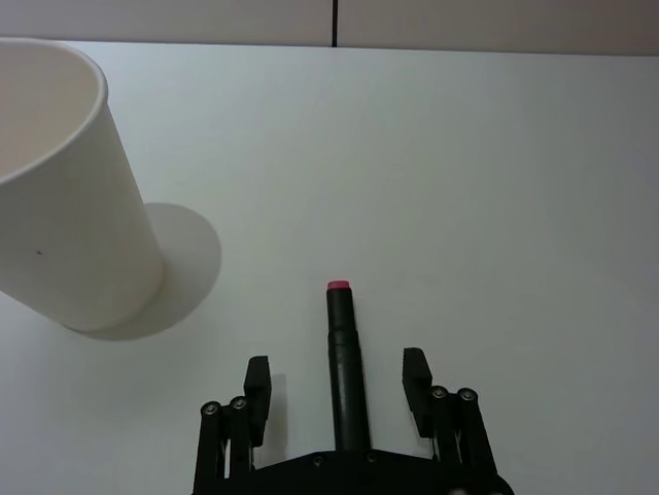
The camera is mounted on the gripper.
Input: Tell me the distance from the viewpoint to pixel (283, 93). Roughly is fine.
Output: Around 34 cm.
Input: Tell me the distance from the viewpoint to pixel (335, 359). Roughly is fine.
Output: 20 cm or so.
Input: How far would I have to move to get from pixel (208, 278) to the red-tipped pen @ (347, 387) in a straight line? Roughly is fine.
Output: approx 10 cm
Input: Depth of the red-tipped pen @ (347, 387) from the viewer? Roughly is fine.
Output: I'd say 19 cm.
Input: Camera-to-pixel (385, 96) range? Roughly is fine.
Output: I'd say 34 cm.
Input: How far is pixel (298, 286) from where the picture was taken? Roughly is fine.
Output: 23 cm or so.
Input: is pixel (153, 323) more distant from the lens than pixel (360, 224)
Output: no
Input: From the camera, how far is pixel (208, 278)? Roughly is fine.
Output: It's about 24 cm away.
